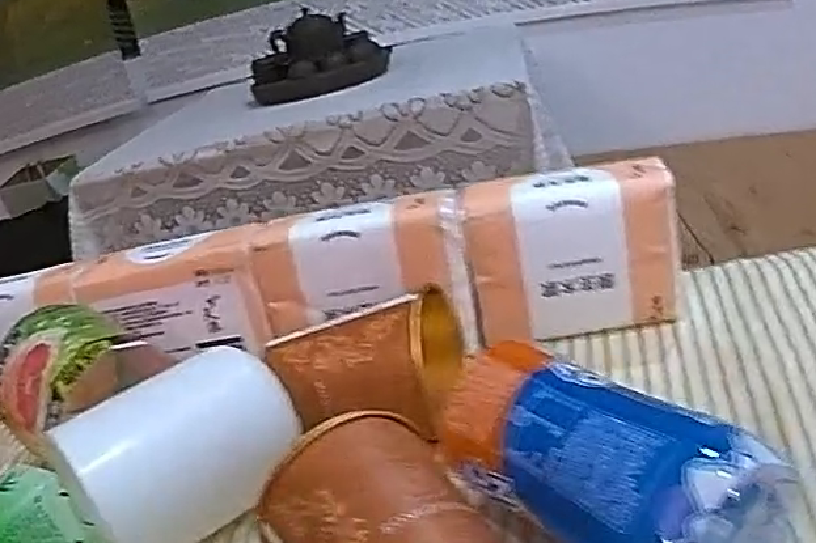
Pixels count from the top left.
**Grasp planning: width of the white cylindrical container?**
6.9cm

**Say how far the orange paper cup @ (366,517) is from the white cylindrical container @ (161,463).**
10.7cm

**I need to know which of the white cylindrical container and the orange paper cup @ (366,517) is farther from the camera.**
The white cylindrical container

